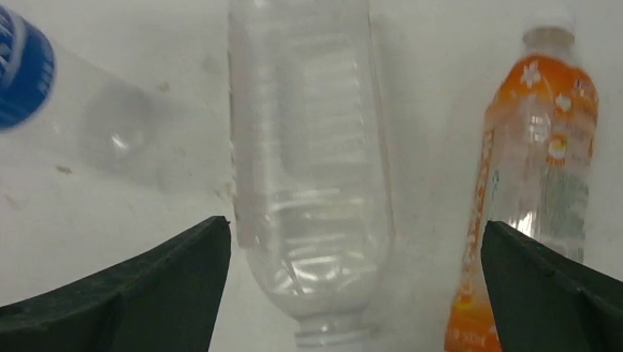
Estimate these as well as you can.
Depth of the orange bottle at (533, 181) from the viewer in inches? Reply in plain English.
Maybe 9.1 in.
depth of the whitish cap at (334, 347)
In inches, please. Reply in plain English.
Maybe 9.4 in.
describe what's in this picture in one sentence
a pair of dark gripper fingers is over a pale surface with a clear plastic bottle in the middle, a bottle with orange parts on the right, and a clear item with a blue end on the left.
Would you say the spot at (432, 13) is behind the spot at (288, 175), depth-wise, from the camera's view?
Yes.
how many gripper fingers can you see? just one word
two
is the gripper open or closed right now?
it's open
